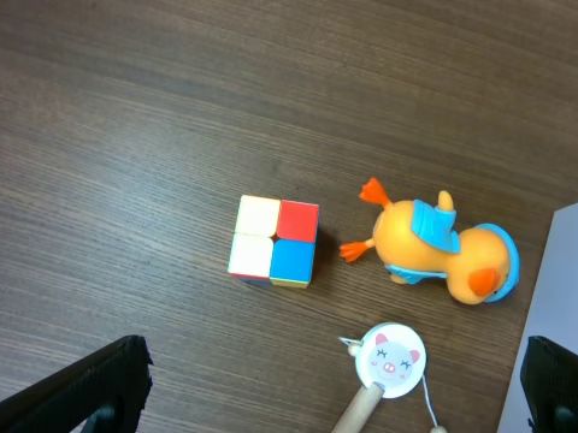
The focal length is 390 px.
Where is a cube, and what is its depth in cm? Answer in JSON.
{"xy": [293, 251], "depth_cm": 23.8}
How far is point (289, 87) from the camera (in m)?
0.322
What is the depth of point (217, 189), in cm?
29.4
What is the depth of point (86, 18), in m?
0.316
